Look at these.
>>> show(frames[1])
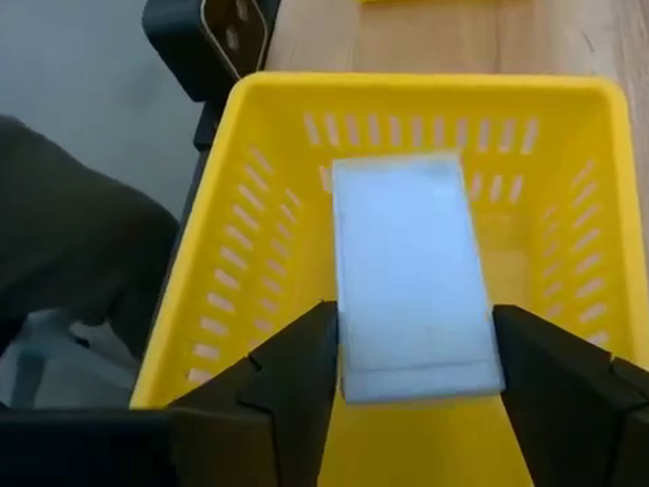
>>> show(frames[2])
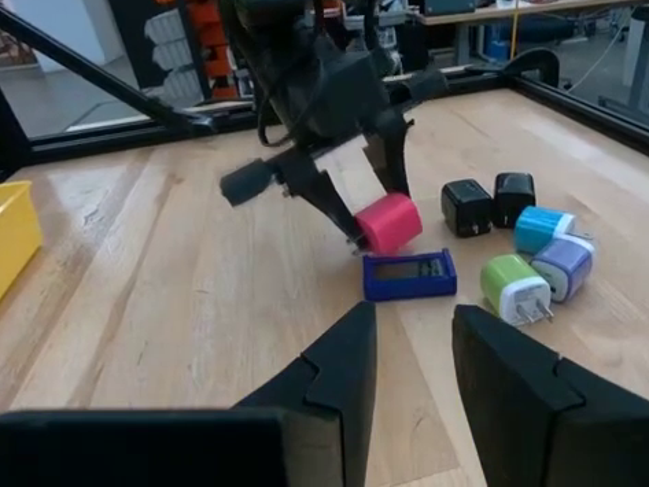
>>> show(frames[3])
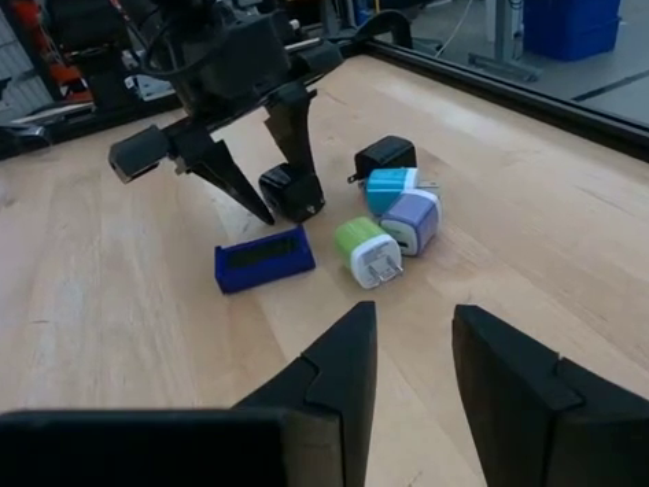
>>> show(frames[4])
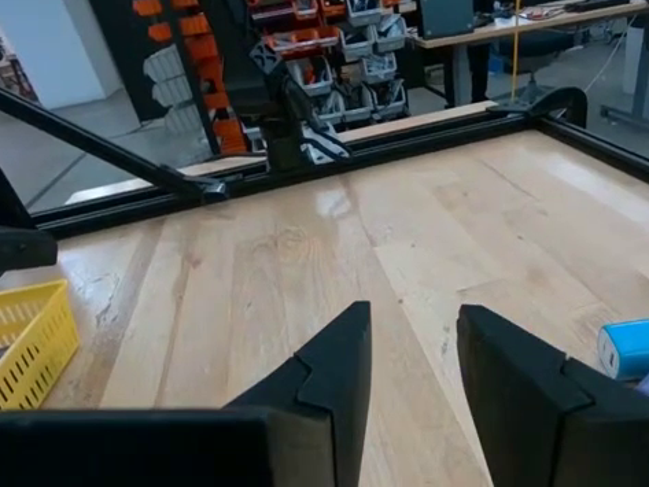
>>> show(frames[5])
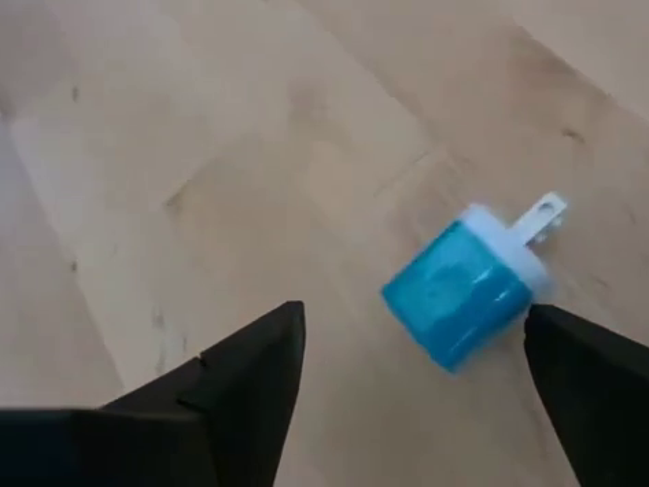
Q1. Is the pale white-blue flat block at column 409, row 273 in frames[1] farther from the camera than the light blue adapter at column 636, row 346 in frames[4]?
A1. no

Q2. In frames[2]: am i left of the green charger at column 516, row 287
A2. yes

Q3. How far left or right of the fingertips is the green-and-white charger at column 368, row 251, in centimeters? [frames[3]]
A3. left 1.2 centimeters

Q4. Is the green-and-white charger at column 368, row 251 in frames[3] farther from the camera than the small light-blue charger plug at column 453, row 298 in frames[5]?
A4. yes

